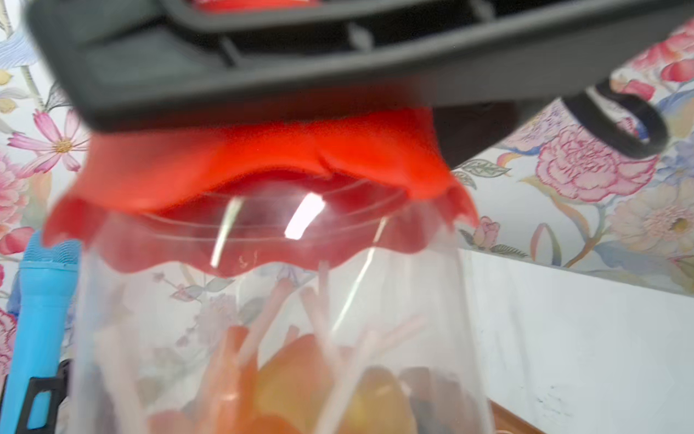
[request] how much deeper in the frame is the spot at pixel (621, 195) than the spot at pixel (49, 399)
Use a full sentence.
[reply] From the camera, the spot at pixel (621, 195) is more distant than the spot at pixel (49, 399) by 13.7 inches.
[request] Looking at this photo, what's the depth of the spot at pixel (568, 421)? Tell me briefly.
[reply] The depth of the spot at pixel (568, 421) is 16.6 inches.
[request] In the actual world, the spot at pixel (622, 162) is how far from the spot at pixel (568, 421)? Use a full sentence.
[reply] As the crow flies, the spot at pixel (622, 162) to the spot at pixel (568, 421) is 15.3 inches.
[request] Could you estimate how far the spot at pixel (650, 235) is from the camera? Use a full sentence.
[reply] The estimated depth of the spot at pixel (650, 235) from the camera is 24.8 inches.
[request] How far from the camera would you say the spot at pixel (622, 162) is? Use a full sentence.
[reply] The depth at the spot at pixel (622, 162) is 24.2 inches.
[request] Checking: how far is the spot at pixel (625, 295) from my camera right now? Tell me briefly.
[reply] The spot at pixel (625, 295) sits 22.7 inches from the camera.
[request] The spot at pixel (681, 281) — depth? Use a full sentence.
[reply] The z-distance from the camera to the spot at pixel (681, 281) is 24.7 inches.
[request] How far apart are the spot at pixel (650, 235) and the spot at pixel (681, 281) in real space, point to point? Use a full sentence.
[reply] Measured point to point, the spot at pixel (650, 235) and the spot at pixel (681, 281) are 3.1 inches apart.
